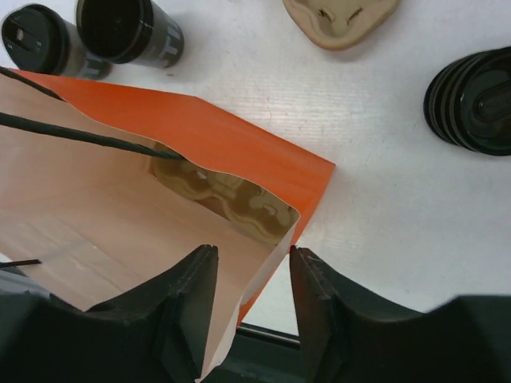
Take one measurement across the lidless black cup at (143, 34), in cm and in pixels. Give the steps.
Real size ≈ 11.8 cm
Edges: (79, 34), (182, 34)
Apparent size = 182 - 79 = 103 px
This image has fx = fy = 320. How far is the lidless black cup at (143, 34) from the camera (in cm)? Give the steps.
Depth = focal length * real size / apparent size = 320 * 11.8 / 103 = 36.7 cm
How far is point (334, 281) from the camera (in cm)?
8.9
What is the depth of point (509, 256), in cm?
34.1
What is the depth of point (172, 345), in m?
0.07
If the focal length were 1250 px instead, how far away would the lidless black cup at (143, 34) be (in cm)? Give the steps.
Depth = focal length * real size / apparent size = 1250 * 11.8 / 103 = 143.2 cm
